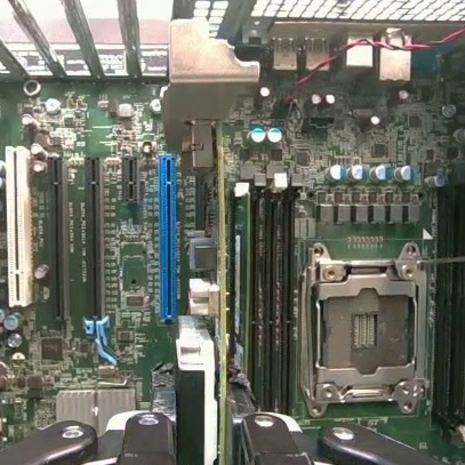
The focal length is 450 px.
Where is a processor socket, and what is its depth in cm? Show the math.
Pixel: (363, 322)
Edge pixels: (363, 261), (363, 401)
Size in the image = 401 − 261 = 140 px
Physical size ≈ 8.3 cm
Distance from the camera = focal length × physical size ÷ size in the image = 450 × 8.3 ÷ 140 = 26.7 cm
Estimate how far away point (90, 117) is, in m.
0.253
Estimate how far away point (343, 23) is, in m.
0.222
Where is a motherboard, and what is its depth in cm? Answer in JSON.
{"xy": [89, 222], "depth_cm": 25.4}
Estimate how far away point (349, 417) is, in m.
0.268
